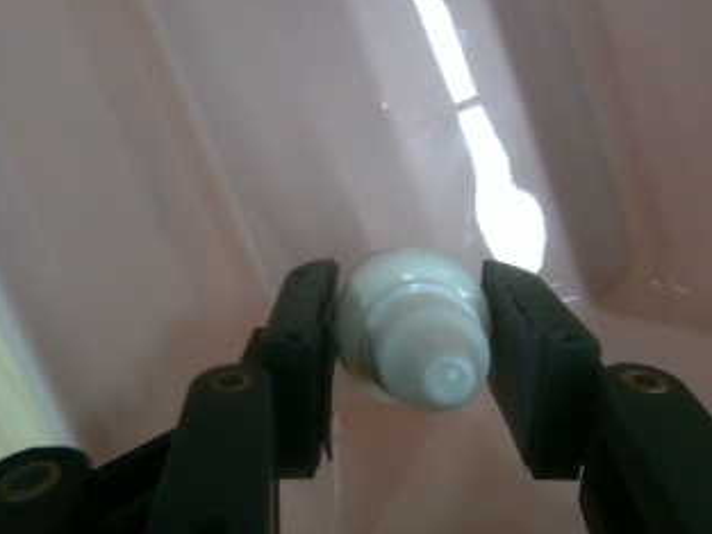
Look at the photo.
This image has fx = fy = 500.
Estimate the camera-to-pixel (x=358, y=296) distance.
Approx. 9 cm.

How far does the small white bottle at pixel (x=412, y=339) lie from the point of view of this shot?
Approx. 8 cm.

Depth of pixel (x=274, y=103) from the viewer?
Approx. 18 cm.

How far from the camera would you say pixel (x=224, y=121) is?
Approx. 19 cm.

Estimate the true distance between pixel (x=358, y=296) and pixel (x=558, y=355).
Approx. 4 cm.

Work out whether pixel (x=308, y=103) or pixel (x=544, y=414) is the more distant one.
Pixel (x=308, y=103).

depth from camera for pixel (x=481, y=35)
Approx. 18 cm.

